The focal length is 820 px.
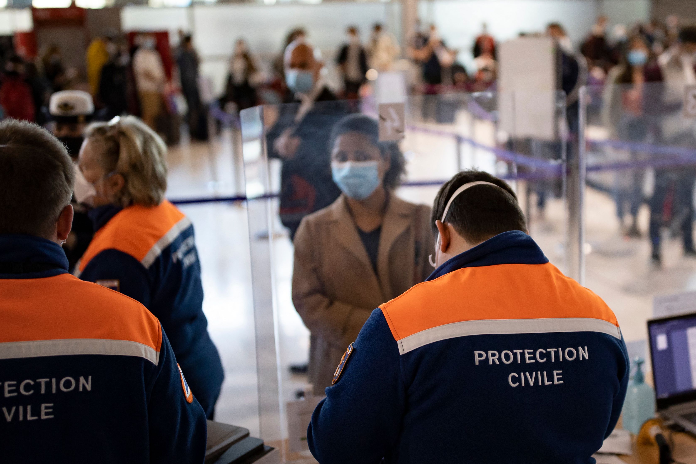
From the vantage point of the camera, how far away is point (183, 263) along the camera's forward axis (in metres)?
2.52

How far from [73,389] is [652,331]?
181cm

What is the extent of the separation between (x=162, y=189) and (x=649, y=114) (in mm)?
4218

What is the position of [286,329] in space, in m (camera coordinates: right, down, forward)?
(-0.22, 0.35, 2.94)

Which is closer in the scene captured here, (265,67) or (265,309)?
(265,309)

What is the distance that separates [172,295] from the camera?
247 cm

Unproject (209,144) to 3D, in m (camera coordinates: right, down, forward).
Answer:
(-1.83, -1.16, 11.17)

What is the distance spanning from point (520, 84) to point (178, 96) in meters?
8.92

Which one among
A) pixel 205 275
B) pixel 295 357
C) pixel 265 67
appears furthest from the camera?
pixel 265 67

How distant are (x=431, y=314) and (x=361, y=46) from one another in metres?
12.5

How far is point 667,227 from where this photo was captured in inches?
228

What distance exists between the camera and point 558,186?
5.92 metres

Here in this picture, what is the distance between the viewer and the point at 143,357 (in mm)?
1364

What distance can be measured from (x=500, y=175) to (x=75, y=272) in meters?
1.93

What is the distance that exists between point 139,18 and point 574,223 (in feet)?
43.1

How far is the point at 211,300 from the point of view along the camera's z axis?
231 inches

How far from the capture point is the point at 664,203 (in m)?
5.67

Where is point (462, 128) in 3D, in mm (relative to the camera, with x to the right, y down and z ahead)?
(745, -674, 5311)

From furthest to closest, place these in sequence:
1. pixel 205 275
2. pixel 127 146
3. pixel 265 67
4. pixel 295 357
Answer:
pixel 265 67 > pixel 205 275 > pixel 295 357 > pixel 127 146

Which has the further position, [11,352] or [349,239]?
[349,239]

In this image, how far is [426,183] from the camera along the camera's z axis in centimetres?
291

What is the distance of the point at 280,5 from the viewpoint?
1713 cm
